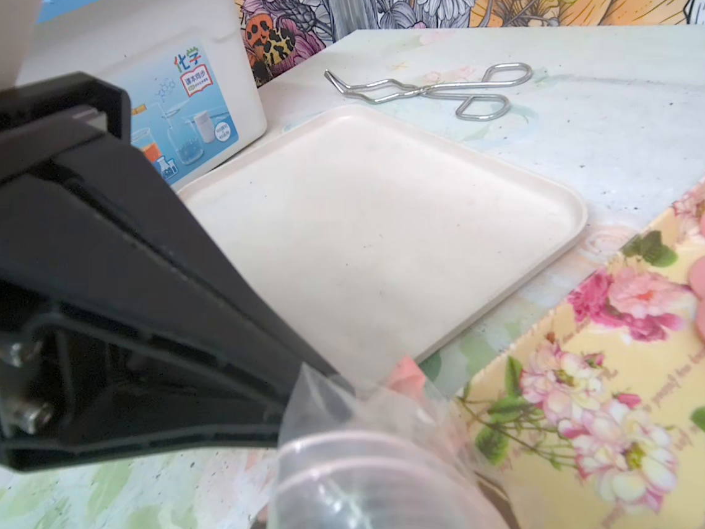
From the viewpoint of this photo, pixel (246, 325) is 3.6 in away.
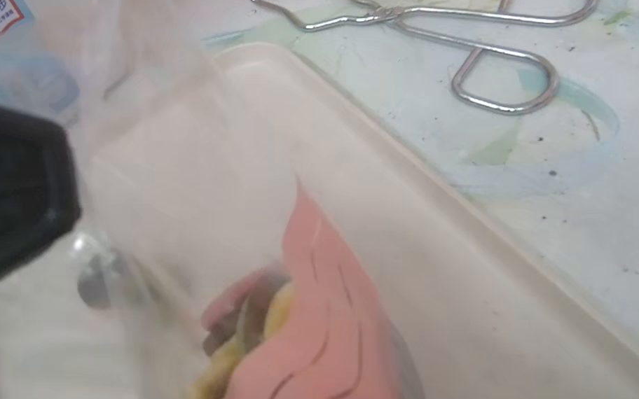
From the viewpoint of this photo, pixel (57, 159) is 3.0 in away.
